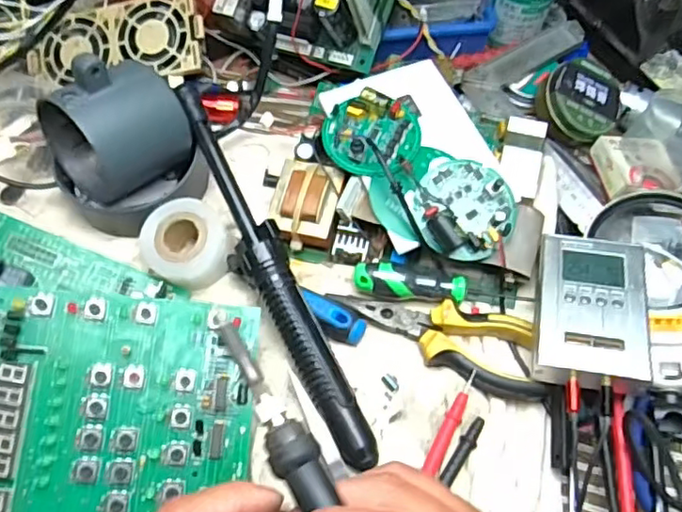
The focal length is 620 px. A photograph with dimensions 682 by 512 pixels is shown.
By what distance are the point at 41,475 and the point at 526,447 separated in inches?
11.60

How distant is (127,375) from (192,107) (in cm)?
19.5

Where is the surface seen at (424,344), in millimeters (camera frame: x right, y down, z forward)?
(56, 59, 418)

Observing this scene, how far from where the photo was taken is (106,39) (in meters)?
0.500

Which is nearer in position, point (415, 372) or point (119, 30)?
point (415, 372)

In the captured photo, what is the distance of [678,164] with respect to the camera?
49.5 cm

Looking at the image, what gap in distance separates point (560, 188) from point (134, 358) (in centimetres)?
33.4

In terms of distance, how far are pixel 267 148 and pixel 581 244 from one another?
0.833ft

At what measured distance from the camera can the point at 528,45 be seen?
0.534 metres

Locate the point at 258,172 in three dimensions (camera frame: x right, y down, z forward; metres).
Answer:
(-0.066, -0.067, 0.502)

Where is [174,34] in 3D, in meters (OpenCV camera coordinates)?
(-0.130, -0.173, 0.489)

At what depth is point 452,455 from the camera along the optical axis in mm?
391

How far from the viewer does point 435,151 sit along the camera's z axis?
1.491 feet

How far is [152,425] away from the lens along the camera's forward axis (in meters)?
0.379

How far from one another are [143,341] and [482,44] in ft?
1.224

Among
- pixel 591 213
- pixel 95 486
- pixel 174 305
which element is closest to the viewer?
pixel 95 486

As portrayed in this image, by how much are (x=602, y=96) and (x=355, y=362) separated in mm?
296

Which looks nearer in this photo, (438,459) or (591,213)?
(438,459)

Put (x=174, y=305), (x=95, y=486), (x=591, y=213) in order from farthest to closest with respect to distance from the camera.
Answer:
(x=591, y=213)
(x=174, y=305)
(x=95, y=486)

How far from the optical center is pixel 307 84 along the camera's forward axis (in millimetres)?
530

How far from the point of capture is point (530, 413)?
0.414 metres

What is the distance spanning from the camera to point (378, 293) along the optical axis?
446 millimetres

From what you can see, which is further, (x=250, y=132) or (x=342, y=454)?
(x=250, y=132)
